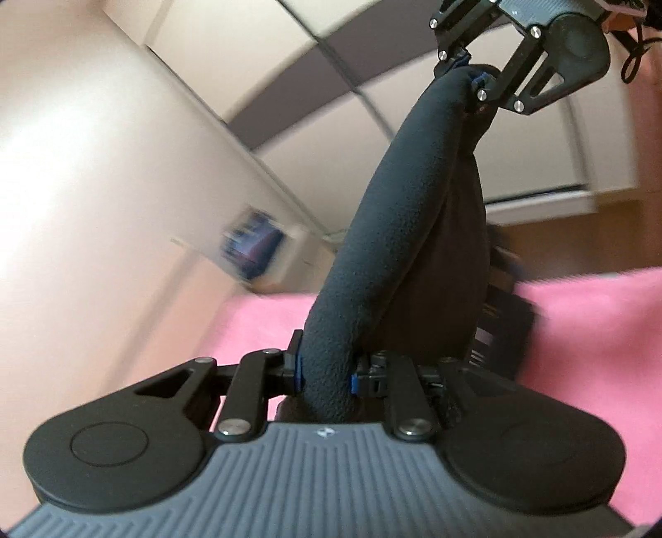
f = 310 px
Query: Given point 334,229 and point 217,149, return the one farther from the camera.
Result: Point 334,229.
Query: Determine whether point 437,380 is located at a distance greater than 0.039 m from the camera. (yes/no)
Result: Yes.
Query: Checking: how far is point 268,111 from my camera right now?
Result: Around 1.51 m.
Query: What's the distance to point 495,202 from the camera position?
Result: Around 1.46 m.
